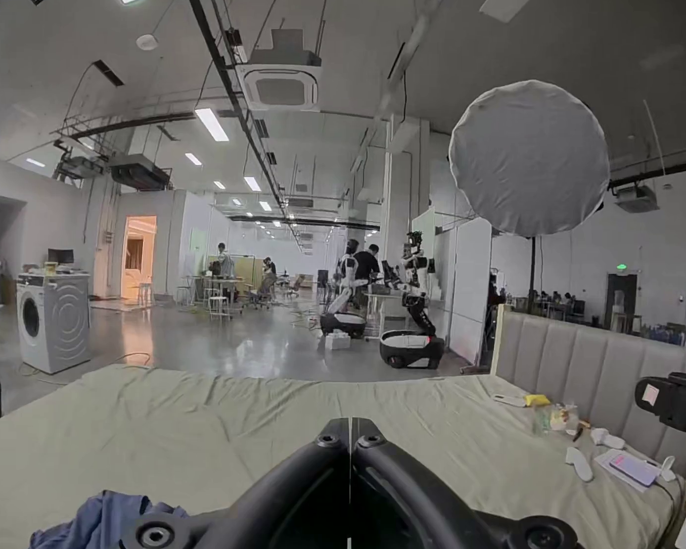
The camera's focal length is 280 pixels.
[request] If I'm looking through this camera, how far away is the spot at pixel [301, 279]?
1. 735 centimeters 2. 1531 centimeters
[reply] 1
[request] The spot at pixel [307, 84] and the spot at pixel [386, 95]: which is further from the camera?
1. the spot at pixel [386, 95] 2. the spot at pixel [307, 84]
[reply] 1
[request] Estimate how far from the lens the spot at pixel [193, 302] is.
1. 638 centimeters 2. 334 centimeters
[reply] 1
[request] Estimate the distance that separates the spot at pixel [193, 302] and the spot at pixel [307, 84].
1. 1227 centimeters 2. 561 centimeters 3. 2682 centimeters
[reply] 2
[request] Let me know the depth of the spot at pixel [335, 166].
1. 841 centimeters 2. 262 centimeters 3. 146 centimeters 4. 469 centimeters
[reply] 1
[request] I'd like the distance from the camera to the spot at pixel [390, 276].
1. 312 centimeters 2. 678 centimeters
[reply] 1
